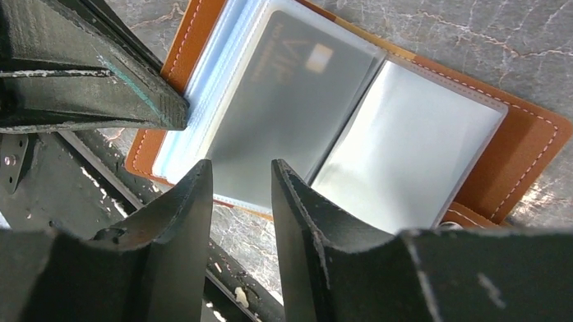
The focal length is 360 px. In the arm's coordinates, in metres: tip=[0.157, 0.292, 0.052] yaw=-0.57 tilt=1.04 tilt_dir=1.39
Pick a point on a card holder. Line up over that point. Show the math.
Card holder: at (533, 133)
Spot straight below the gripper: (253, 165)
Offset right in the picture ≈ 0.101 m
Offset up in the picture ≈ 0.013 m
Picture right, in the arm's axes = (cos(yaw), sin(yaw)) = (cos(-0.57), sin(-0.57)) = (0.842, -0.540)
Picture up, in the arm's axes = (-sin(yaw), cos(yaw)) = (0.540, 0.842)
Move = offset right × picture right + offset up × picture up = 0.101 × (0.842, -0.540) + 0.013 × (0.540, 0.842) = (0.092, -0.044) m
New position = tip + move = (0.157, 0.292) + (0.092, -0.044) = (0.249, 0.248) m
Length of the move = √(0.092² + (-0.044)²) = 0.102 m
Lined up before moving (within 0.02 m)? 0.102 ≥ 0.02, so no
